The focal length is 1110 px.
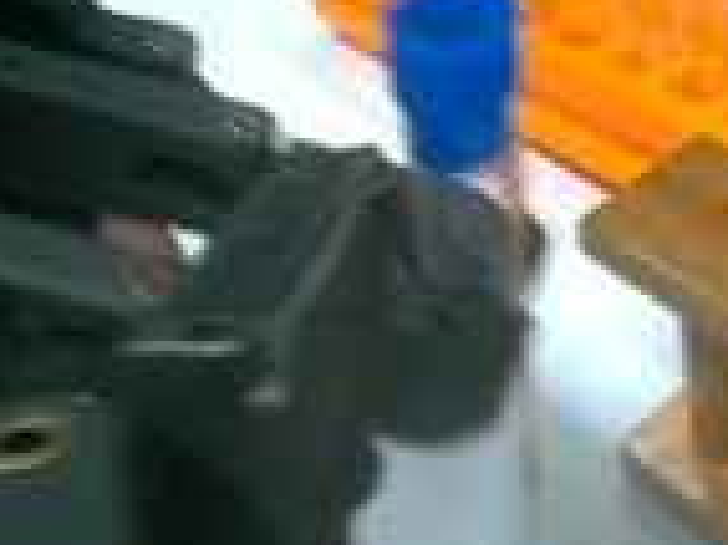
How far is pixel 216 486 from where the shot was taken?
0.070m

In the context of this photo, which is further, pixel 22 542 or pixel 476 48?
pixel 476 48

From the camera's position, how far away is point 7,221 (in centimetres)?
14.6

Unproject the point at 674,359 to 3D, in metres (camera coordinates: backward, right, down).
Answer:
(-0.283, 0.081, 0.023)

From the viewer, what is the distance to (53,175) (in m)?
0.180

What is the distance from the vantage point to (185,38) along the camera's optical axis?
190mm

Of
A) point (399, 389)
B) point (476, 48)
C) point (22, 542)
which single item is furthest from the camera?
point (399, 389)

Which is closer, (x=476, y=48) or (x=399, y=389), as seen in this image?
(x=476, y=48)

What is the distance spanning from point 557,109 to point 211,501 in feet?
0.909

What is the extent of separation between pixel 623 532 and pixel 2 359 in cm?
16.2

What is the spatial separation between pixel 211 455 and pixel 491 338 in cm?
7.7

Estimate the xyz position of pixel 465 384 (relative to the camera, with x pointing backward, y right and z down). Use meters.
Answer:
(-0.146, 0.014, 0.014)

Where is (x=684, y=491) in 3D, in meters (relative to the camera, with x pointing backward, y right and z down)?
(-0.238, 0.070, 0.048)

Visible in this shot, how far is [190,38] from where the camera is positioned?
0.624 ft

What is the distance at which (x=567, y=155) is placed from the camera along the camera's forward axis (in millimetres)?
331

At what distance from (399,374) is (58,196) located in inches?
2.66

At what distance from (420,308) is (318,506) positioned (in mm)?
67

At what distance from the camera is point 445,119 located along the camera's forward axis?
0.128 metres

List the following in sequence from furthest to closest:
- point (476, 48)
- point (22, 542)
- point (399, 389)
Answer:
point (399, 389), point (476, 48), point (22, 542)

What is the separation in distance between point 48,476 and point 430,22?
0.259 feet

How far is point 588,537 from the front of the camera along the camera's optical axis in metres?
0.255

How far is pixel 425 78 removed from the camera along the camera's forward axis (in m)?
0.126
